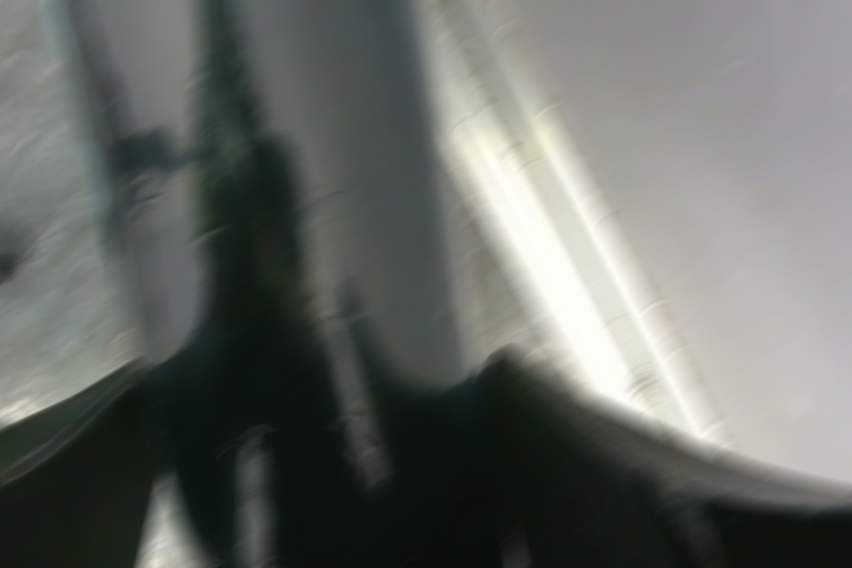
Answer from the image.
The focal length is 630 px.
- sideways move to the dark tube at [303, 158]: Left by 0.003 m.
